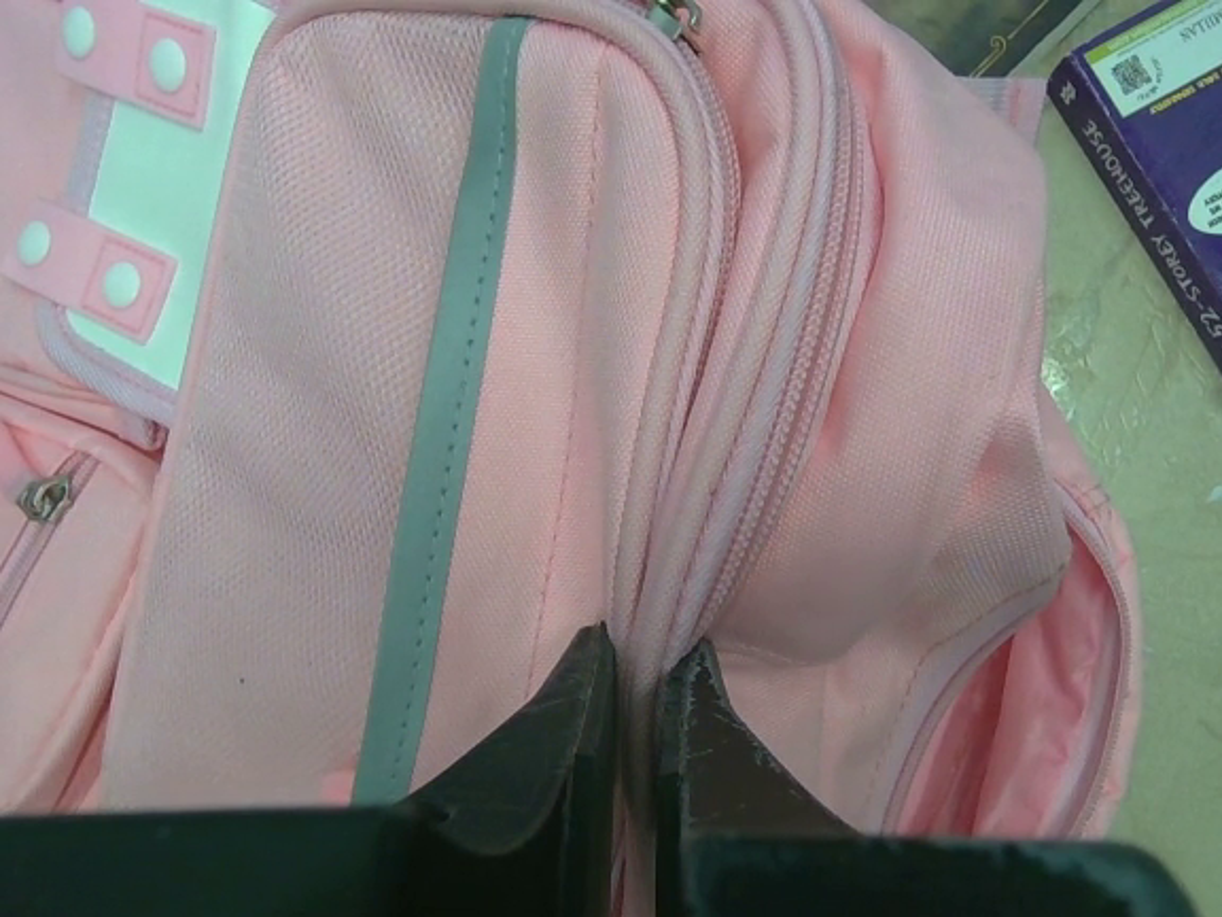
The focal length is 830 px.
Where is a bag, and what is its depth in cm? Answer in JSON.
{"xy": [620, 313], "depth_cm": 13.3}
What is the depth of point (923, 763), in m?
0.187
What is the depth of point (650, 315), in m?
0.129
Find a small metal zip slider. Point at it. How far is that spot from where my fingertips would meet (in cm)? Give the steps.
Where the fingertips would meet: at (646, 653), depth ≈ 14.8 cm
Small metal zip slider: at (45, 497), depth ≈ 22.4 cm
Forward = object depth - fingertip depth = 22.4 - 14.8 = 7.6 cm
Right of the fingertips ≈ -16.9 cm
Down from the fingertips ≈ -2.9 cm
Straight-line distance = √(forward² + right² + down²) = √(7.6² + (-16.9)² + (-2.9)²) = 18.8 cm
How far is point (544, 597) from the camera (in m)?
0.150
